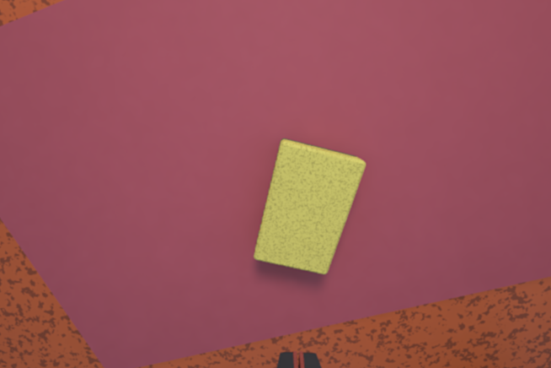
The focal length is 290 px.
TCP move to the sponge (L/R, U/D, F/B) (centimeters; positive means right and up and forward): (1, 4, 11)
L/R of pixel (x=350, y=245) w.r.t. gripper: right
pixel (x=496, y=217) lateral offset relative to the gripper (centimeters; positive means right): 18
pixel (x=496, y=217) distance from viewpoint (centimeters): 25
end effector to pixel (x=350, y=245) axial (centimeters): 14
